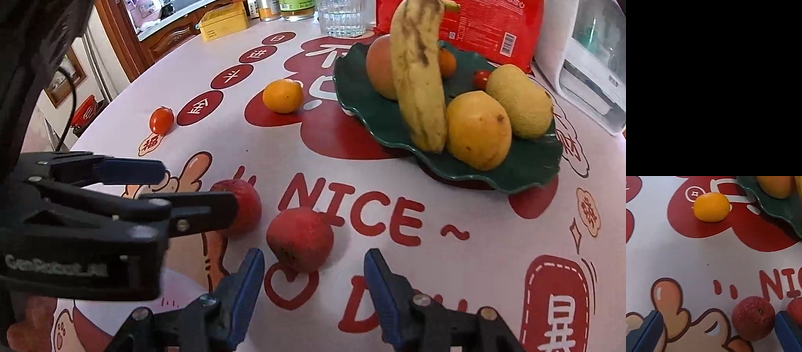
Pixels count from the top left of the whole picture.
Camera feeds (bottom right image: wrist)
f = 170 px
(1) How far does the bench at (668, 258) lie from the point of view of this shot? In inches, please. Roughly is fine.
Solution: 6in
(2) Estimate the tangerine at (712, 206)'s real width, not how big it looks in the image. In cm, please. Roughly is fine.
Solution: 4cm
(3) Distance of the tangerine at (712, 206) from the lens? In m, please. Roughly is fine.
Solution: 0.15m
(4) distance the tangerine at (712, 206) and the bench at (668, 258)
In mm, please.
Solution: 63mm
